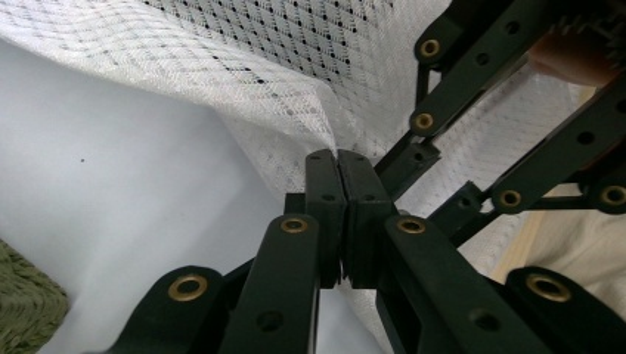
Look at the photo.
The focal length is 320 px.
1. the camera and the spot at (340, 214) more than 1 inch apart?
yes
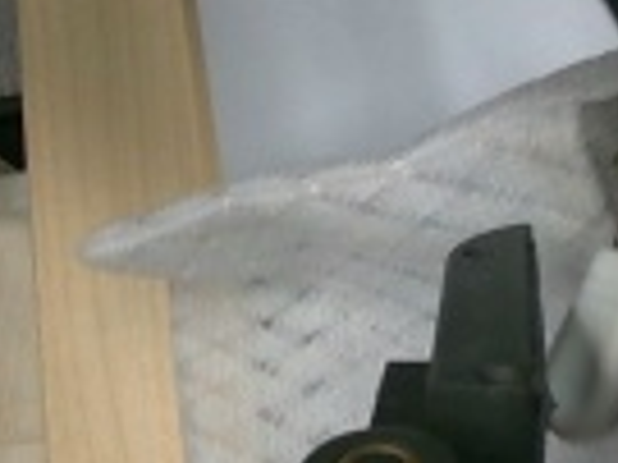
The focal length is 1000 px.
2. the camera and the spot at (341, 346) more than 3.3 inches apart?
yes
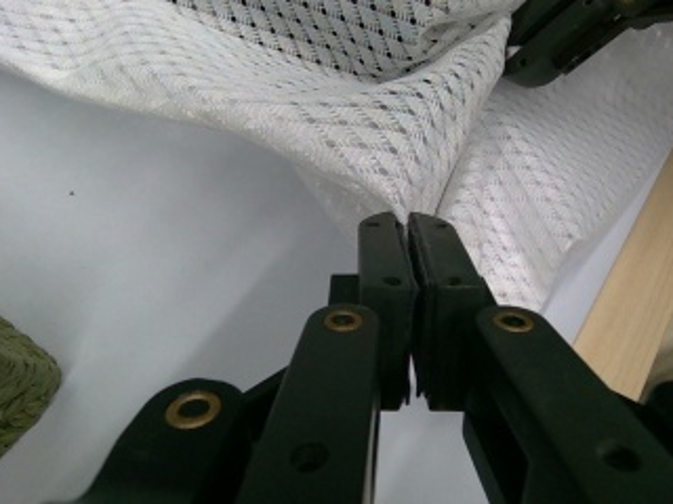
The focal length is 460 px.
3. the camera and the spot at (583, 337) more than 20 inches apart?
no
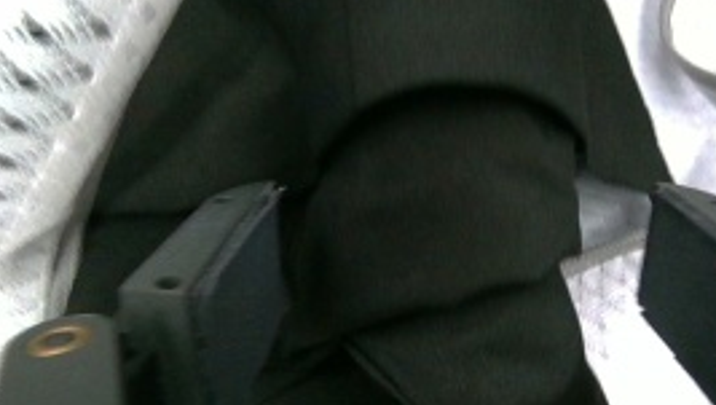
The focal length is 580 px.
4. the camera and the spot at (438, 272) more than 7.9 inches apart?
no
